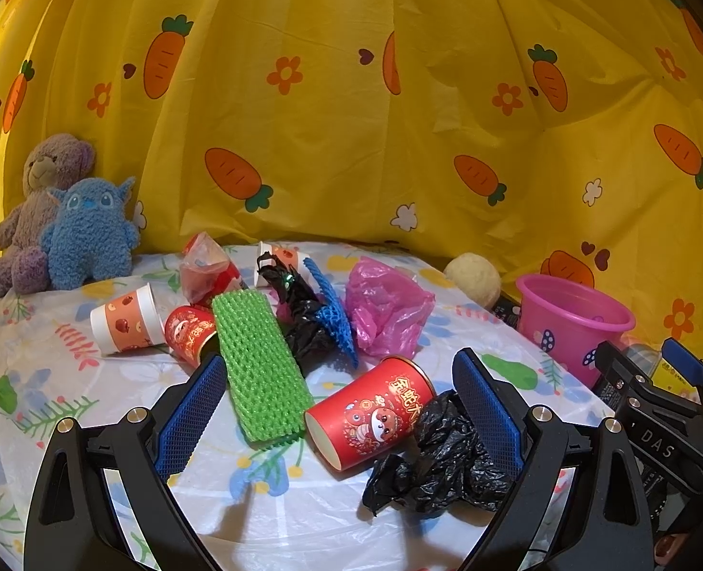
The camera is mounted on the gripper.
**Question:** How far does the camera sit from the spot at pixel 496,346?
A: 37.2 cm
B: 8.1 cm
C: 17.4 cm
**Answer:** A: 37.2 cm

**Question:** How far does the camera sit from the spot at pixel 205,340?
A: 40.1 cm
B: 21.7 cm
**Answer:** B: 21.7 cm

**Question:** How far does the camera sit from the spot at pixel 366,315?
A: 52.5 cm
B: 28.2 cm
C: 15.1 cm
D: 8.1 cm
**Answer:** B: 28.2 cm

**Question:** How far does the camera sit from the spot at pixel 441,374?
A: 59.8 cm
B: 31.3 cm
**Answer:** B: 31.3 cm

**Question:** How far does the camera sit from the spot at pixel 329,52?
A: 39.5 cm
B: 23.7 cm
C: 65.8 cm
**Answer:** A: 39.5 cm

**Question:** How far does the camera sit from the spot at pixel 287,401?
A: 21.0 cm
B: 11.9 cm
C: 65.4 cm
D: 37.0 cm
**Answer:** A: 21.0 cm

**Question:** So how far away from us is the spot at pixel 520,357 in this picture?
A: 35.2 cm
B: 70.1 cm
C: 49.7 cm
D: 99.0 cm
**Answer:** A: 35.2 cm

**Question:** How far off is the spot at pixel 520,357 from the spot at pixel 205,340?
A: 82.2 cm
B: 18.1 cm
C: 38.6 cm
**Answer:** C: 38.6 cm

